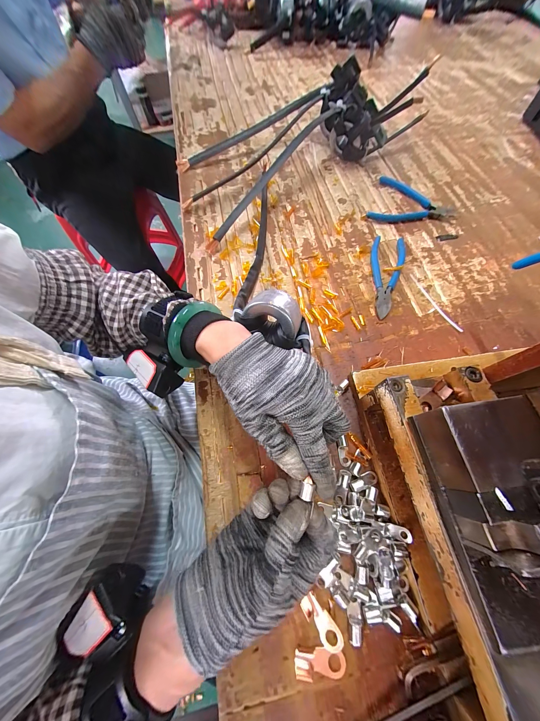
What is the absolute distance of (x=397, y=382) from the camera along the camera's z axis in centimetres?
19.7

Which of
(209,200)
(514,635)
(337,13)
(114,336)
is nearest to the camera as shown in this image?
(514,635)

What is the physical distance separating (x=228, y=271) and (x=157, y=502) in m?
0.329

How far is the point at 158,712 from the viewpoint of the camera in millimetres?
149

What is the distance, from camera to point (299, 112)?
42.4cm

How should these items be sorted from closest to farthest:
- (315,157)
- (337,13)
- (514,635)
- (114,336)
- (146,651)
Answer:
(514,635), (146,651), (114,336), (315,157), (337,13)

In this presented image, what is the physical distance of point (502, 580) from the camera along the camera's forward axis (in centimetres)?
13.6

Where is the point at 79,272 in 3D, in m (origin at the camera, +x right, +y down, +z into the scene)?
(-0.188, -0.086, 0.227)

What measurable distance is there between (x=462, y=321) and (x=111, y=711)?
0.488 m

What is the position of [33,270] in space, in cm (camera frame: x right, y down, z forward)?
(-20.0, -7.6, 19.6)

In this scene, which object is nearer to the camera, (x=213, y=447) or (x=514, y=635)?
(x=514, y=635)

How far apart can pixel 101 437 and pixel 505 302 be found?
0.507 m

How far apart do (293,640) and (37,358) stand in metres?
0.300

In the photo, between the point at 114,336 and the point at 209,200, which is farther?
the point at 209,200

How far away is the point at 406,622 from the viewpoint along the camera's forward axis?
0.196 m

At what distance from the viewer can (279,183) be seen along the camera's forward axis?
432 mm

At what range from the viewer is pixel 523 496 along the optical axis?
128mm

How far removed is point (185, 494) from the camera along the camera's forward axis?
1.040 feet

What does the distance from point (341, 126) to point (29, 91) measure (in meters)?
0.609

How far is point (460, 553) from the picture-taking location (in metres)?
0.145

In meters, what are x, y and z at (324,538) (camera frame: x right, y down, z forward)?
(0.042, 0.137, 0.177)

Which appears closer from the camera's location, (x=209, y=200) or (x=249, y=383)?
(x=249, y=383)

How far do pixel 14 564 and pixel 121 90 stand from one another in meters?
2.036
